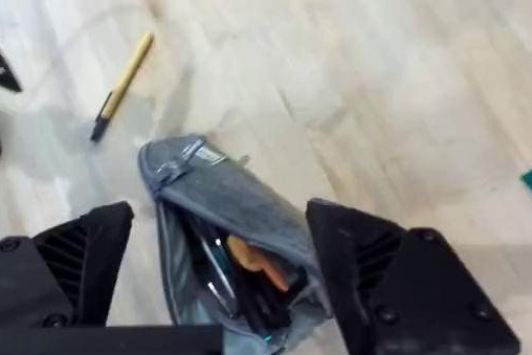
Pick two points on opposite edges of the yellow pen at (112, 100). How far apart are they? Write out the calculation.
Actual size ≈ 14.8 cm
Edges: (91, 140), (151, 32)
Apparent size = sqrt((151 - 91)^2 + (140 - 32)^2) = 124 px
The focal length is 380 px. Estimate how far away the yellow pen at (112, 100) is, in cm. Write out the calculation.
Depth = focal length * actual size / apparent size = 380 * 14.8 / 124 = 45.4 cm
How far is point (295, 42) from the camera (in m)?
0.379
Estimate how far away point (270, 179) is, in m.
0.379
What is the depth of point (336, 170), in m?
0.354
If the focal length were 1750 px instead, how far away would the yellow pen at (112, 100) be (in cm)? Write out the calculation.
Depth = focal length * actual size / apparent size = 1750 * 14.8 / 124 = 208.9 cm
